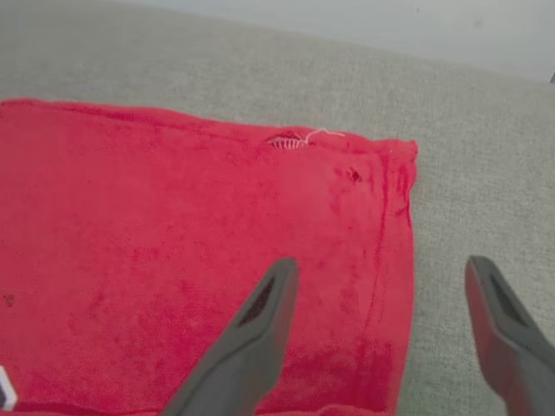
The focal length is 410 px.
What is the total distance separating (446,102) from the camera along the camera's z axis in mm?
263

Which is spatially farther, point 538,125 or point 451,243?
point 538,125

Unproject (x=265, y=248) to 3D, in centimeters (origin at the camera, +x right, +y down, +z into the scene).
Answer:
(-0.5, 1.9, 20.0)

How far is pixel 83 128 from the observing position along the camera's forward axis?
0.813 ft

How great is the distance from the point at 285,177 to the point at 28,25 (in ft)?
0.80

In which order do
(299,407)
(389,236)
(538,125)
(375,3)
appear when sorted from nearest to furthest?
(299,407) → (389,236) → (538,125) → (375,3)

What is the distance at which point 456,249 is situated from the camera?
0.637 feet

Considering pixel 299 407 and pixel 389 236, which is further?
pixel 389 236

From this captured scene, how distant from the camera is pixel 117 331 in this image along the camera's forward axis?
184 mm

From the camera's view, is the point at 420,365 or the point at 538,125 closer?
the point at 420,365

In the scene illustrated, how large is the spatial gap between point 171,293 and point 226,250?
1.14 inches

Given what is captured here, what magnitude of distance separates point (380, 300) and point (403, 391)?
0.124 feet

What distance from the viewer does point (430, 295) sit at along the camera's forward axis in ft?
0.60

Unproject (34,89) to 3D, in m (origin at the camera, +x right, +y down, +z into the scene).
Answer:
(-0.144, -0.072, 0.282)

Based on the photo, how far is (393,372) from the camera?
0.16 meters

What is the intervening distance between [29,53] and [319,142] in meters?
0.21

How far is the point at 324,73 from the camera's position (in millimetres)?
285

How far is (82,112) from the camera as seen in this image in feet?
0.84

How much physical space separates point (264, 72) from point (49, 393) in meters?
0.21

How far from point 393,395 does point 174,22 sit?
300mm

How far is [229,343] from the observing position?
82 mm

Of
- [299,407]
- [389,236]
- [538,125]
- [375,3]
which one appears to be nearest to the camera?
[299,407]

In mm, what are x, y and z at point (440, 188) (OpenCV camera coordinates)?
(89, -10, 217)
